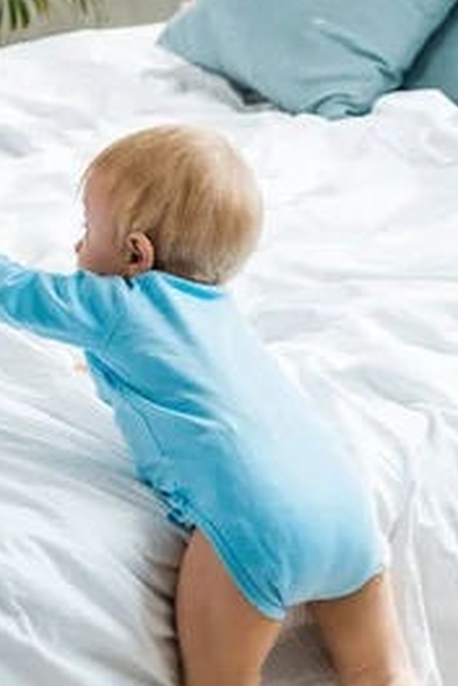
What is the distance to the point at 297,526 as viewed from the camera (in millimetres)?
1834

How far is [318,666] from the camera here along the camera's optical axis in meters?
1.98

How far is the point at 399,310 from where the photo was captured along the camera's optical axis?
2.29m

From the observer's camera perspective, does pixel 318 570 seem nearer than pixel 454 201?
Yes

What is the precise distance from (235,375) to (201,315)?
2.6 inches

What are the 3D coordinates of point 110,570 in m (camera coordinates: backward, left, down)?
(-1.86, 0.10, 0.19)

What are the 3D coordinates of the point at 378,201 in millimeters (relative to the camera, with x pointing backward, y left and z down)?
(-2706, -185, -175)

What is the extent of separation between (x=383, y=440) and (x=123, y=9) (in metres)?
2.58

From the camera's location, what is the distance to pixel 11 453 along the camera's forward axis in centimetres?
195

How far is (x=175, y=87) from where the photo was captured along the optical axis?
10.7 feet

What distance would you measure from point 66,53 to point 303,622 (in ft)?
5.34

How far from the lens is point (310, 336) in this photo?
89.1 inches

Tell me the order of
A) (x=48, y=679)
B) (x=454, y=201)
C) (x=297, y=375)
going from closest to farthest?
(x=48, y=679)
(x=297, y=375)
(x=454, y=201)

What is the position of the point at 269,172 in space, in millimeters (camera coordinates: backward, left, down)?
(-2829, -52, -219)

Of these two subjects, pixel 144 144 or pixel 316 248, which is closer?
pixel 144 144

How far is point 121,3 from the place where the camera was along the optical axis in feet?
14.7

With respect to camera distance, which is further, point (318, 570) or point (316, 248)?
point (316, 248)

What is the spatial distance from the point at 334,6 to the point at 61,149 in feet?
1.57

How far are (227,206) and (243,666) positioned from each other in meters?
0.41

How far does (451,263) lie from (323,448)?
60 centimetres

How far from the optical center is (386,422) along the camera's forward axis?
6.76 feet

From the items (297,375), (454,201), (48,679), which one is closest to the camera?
(48,679)

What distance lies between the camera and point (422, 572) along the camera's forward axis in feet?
6.55
